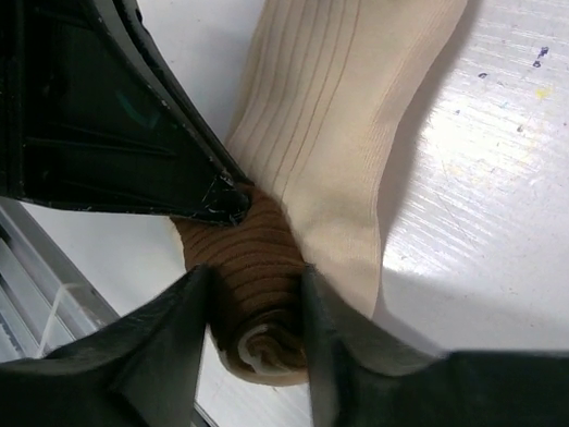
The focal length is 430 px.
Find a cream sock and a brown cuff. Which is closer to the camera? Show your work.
Cream sock: at (349, 36), depth ≈ 16.5 cm
Brown cuff: at (255, 319), depth ≈ 13.9 cm
Comparison: 13.9 < 16.5
Closer to the camera: brown cuff
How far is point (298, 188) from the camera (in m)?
0.170
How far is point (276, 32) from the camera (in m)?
0.186
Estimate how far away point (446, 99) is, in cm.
14.4
